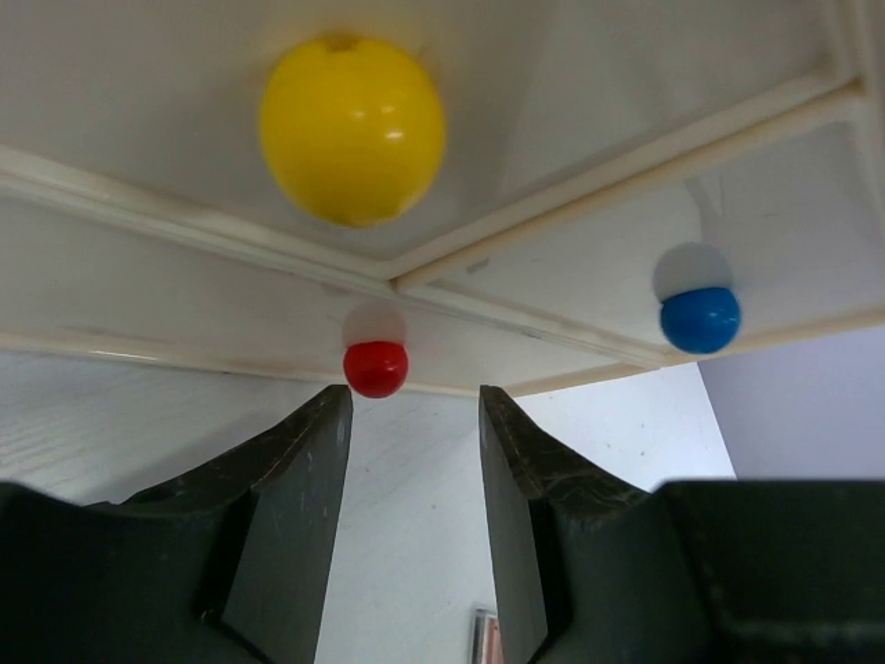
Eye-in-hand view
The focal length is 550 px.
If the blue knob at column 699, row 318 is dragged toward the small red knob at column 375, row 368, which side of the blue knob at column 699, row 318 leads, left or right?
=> left
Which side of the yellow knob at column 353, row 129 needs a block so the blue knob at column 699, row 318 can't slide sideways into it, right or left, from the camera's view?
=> right
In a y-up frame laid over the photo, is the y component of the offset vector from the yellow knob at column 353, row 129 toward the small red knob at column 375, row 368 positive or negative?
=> negative
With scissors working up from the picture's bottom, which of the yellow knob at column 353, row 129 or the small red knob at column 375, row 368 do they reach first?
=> the small red knob
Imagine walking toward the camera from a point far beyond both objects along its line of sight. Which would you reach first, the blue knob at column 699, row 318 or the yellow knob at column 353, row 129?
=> the blue knob
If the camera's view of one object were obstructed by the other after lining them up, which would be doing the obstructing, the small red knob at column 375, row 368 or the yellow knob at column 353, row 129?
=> the yellow knob
